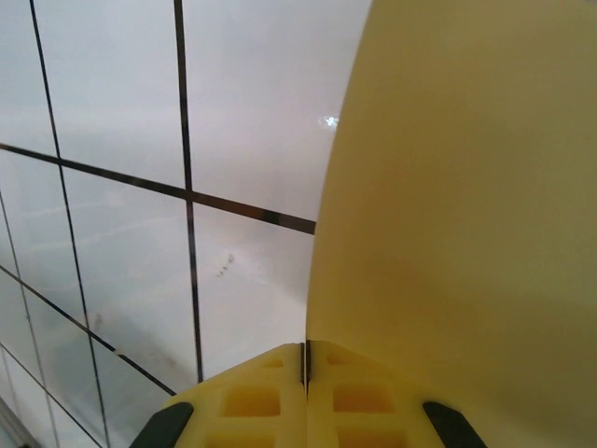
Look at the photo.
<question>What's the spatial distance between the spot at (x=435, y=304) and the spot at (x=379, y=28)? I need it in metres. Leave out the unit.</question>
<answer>0.062</answer>
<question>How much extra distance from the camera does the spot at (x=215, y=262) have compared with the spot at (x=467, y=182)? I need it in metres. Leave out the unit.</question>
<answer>0.057</answer>
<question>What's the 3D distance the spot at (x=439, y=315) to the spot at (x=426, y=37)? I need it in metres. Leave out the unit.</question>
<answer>0.059</answer>
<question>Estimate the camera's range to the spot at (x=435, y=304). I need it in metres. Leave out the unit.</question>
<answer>0.084</answer>
